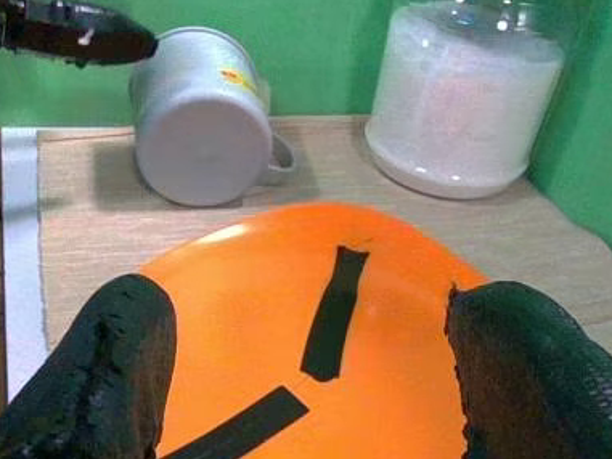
Q: the depth at the spot at pixel (407, 156)?
A: Along the camera's viewing axis, the spot at pixel (407, 156) is 17.1 inches out.
Q: Tell me how far into the scene the big orange plate located at (349, 440) sits, measured from the camera.
A: The photo places the big orange plate located at (349, 440) at a depth of 10.5 inches.
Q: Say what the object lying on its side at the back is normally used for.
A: Holding drinks
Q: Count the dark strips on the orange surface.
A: Two
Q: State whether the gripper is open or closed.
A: Open
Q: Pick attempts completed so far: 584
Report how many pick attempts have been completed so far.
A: So far, 584 pick attempts have been completed.
Q: Depth of the spot at pixel (217, 411) from the viewer?
A: The distance between the lens and the spot at pixel (217, 411) is 10.7 inches.
